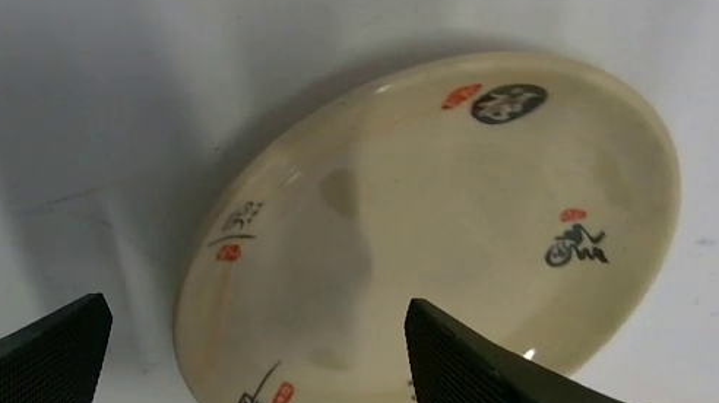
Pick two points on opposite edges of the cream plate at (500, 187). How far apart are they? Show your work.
Actual span: about 14.5 cm
Edge pixels: (181, 370), (667, 130)
Apparent span = sqrt((667 - 181)^2 + (370 - 130)^2) = 542 px
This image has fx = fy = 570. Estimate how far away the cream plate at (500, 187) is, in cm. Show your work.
Depth = focal length * actual span / apparent span = 570 * 14.5 / 542 = 15.2 cm
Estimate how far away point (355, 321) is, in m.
0.179
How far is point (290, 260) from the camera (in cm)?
15.3
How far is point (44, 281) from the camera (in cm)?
15.4
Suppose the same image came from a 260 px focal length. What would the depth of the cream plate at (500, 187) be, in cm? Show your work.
Depth = focal length * actual span / apparent span = 260 * 14.5 / 542 = 7.0 cm
